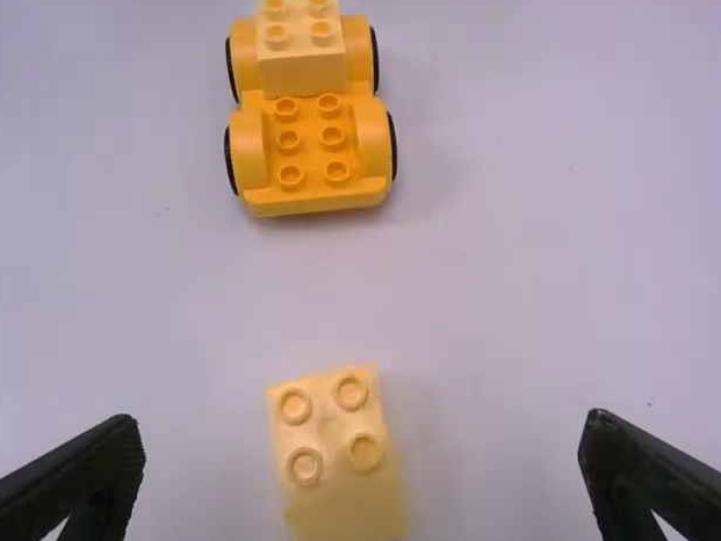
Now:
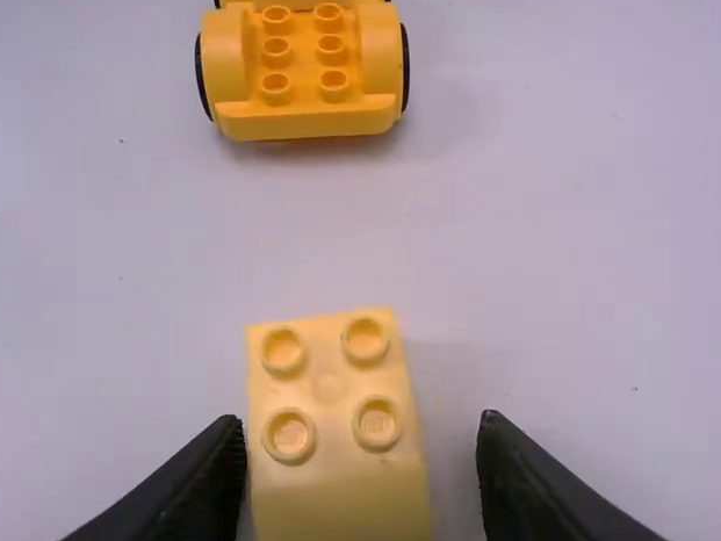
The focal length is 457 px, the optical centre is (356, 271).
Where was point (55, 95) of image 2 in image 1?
[103, 169]
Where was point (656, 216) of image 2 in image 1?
[597, 266]
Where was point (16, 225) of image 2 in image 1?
[88, 289]
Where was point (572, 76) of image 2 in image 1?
[537, 136]
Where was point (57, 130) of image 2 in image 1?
[109, 202]
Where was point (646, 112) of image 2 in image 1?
[596, 170]
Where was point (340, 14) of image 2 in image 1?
[338, 104]
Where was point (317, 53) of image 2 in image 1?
[321, 144]
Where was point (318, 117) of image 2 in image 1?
[325, 199]
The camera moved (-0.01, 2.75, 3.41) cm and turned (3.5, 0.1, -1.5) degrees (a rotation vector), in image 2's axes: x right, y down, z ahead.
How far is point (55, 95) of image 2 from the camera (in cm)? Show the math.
In image 1: (103, 169)
Lens distortion: small
Without the rotation = (103, 169) rotated by (-3.5, -0.1, 1.5) degrees = (107, 191)
Disparity in y = 191 − 95 = 96 px
Pixels from centre = 191 − 271 = -80 px
Depth = (focal length × move down − pixels from centre × move ahead) / disparity = (457 × 2.75 − (-80) × 3.41) / 96 = (1256.75 − (-272.8)) / 96 = 1529.55 / 96 = 15.9 cm
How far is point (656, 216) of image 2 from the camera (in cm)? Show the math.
In image 1: (597, 266)
Lens distortion: small
Without the rotation = (597, 266) rotated by (-3.5, -0.1, 1.5) degrees = (596, 300)
Disparity in y = 300 − 216 = 84 px
Pixels from centre = 300 − 271 = 29 px
Depth = (focal length × move down − pixels from centre × move ahead) / disparity = (457 × 2.75 − 29 × 3.41) / 84 = (1256.75 − 98.89) / 84 = 1157.86 / 84 = 13.8 cm
